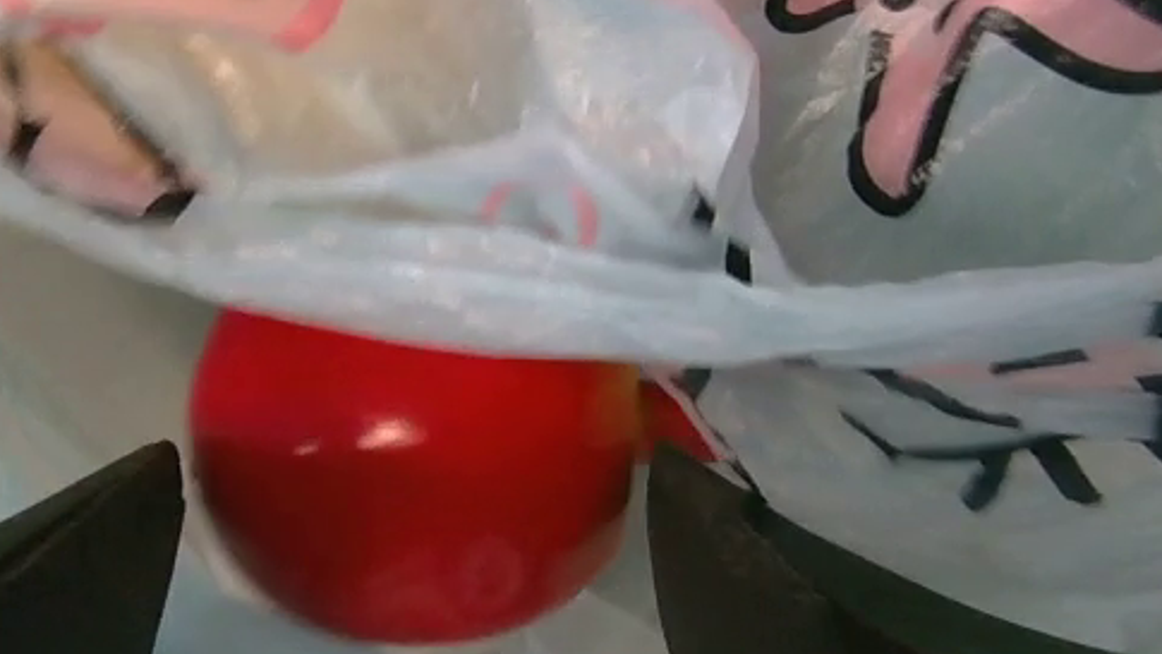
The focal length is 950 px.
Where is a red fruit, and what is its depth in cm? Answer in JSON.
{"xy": [415, 497], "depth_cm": 12.4}
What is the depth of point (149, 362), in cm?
21.9
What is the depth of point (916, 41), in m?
0.157
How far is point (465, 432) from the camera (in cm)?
12.3
